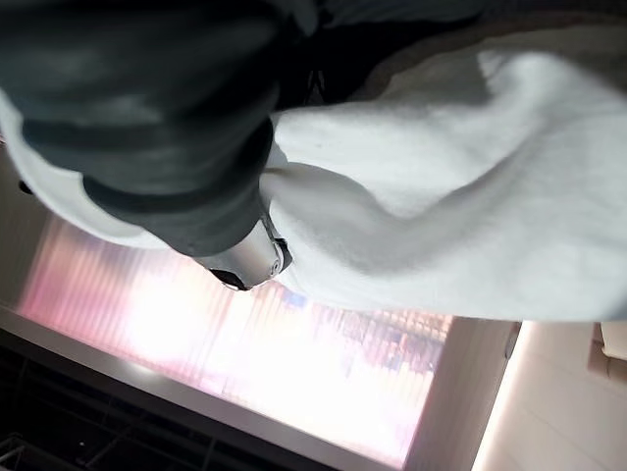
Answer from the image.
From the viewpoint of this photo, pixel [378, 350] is 192 cm away.
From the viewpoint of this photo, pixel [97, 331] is 192 cm away.
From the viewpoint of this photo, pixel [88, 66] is 9 cm away.
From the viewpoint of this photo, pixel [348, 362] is 190 cm away.
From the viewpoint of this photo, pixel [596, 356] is 135 cm away.
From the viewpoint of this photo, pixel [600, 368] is 131 cm away.
